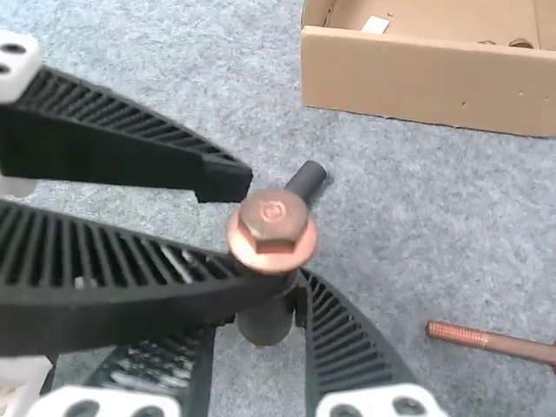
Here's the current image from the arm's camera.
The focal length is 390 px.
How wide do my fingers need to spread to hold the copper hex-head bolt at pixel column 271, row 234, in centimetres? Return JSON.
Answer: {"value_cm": 1.9}
